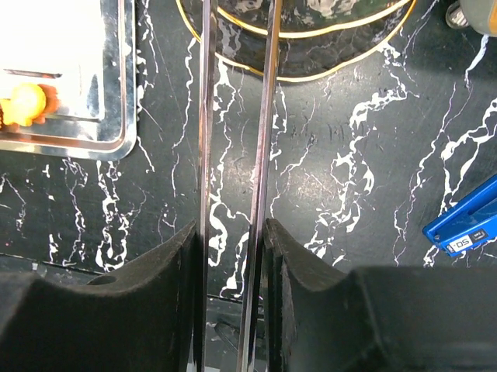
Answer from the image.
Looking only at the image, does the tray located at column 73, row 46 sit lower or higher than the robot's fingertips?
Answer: higher
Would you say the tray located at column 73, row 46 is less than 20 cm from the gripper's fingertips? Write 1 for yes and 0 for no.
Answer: 0
